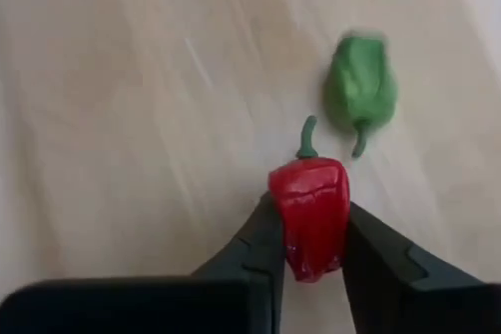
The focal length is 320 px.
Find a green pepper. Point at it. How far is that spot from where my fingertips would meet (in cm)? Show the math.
Where the fingertips would meet: at (319, 210), depth: about 10.9 cm
Green pepper: at (362, 87), depth: about 10.9 cm
Ahead = object depth - fingertip depth = 10.9 - 10.9 = 0.0 cm
Right of the fingertips: about 1.5 cm
Down from the fingertips: about -4.1 cm
Straight-line distance = sqrt(ahead^2 + right^2 + down^2) = sqrt(0.0^2 + 1.5^2 + (-4.1)^2) = 4.4 cm
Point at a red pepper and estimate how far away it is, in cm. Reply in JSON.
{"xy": [309, 217], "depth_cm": 9.0}
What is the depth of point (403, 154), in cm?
12.8
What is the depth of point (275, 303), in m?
0.063
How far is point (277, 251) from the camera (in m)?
0.071
